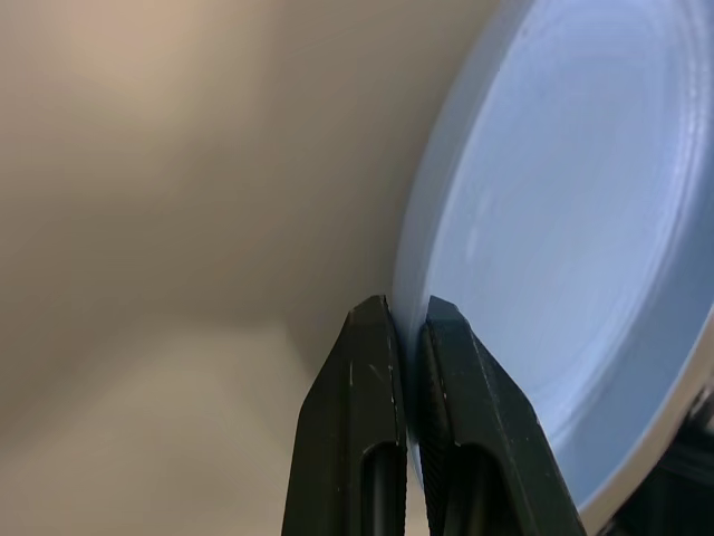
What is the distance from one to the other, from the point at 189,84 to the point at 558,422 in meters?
0.182

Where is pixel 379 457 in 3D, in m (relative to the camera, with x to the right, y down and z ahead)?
(0.003, 0.026, 0.061)

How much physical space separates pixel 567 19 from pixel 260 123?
79 mm

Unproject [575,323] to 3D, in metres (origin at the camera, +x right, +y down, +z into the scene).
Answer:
(0.085, 0.020, 0.171)

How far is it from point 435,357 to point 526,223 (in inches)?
2.62

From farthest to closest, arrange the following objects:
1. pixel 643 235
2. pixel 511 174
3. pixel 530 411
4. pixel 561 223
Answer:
pixel 643 235
pixel 561 223
pixel 511 174
pixel 530 411

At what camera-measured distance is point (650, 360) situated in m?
0.191

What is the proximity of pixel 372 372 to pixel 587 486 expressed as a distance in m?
0.155

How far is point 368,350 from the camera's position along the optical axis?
0.072m

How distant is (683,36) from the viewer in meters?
0.140

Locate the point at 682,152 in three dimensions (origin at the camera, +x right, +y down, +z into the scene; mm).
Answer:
(130, -48, 174)

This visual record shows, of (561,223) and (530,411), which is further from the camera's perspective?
(561,223)

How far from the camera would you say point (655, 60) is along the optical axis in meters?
0.140

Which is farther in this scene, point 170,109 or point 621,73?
point 621,73

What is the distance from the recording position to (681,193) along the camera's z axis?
184mm

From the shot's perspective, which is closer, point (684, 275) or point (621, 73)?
point (621, 73)

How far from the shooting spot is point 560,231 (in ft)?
0.454

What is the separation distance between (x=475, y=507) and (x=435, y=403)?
0.60 inches

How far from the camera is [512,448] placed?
2.39 inches

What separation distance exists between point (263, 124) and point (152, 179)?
0.077ft

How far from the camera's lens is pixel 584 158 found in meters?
0.133

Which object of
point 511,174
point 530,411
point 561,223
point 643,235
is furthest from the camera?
point 643,235

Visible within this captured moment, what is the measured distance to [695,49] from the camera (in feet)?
0.477
